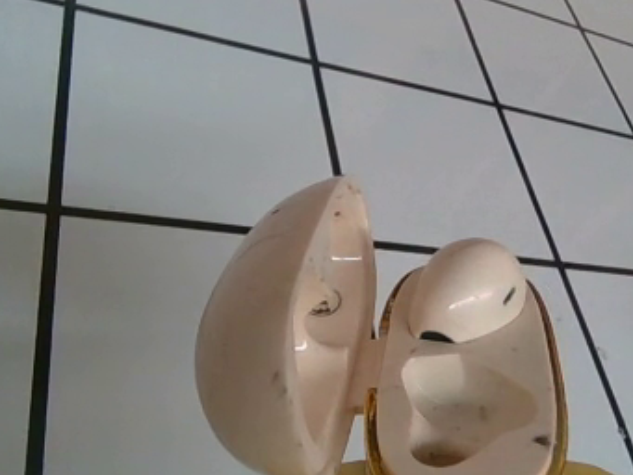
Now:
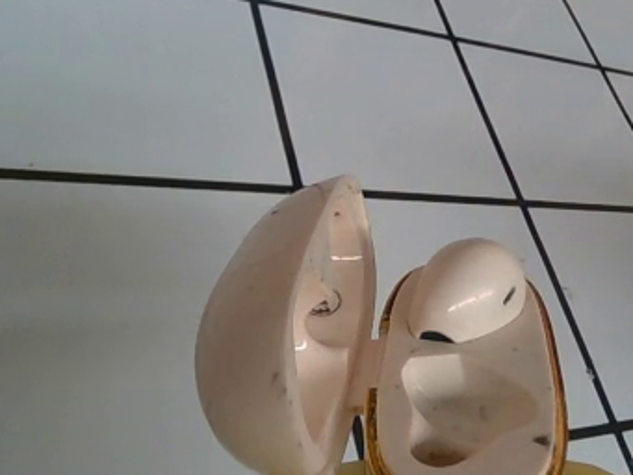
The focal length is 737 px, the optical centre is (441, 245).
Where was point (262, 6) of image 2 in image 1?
[323, 69]
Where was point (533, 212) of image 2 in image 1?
[570, 274]
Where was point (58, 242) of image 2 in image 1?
[132, 278]
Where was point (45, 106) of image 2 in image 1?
[126, 153]
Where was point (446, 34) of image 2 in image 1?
[492, 101]
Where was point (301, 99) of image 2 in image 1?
[356, 157]
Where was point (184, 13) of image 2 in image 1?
[253, 74]
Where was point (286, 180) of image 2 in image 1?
hidden
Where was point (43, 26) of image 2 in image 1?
[127, 81]
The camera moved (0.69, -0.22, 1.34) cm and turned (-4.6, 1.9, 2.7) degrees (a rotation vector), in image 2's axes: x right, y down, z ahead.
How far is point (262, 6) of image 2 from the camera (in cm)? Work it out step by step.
Match in image 1: (323, 69)
Lens distortion: small
With the camera's turn undone = (323, 69) rotated by (4.6, -1.9, -2.7) degrees = (285, 10)
Disparity in x = 285 − 262 = 23 px
Pixels from centre = 285 − 441 = -156 px
Depth = (focal length × move right − pixels from centre × move ahead) ÷ disparity = (737 × 0.69 − (-156) × 1.34) ÷ 23 = (508.53 − (-209.04)) ÷ 23 = 717.57 ÷ 23 = 31.2 cm
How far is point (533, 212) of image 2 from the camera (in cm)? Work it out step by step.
Match in image 1: (570, 274)
Lens distortion: small
With the camera's turn undone = (570, 274) rotated by (4.6, -1.9, -2.7) degrees = (545, 209)
Disparity in x = 545 − 533 = 12 px
Pixels from centre = 545 − 441 = 104 px
Depth = (focal length × move right − pixels from centre × move ahead) ÷ disparity = (737 × 0.69 − 104 × 1.34) ÷ 12 = (508.53 − 139.36) ÷ 12 = 369.17 ÷ 12 = 30.8 cm
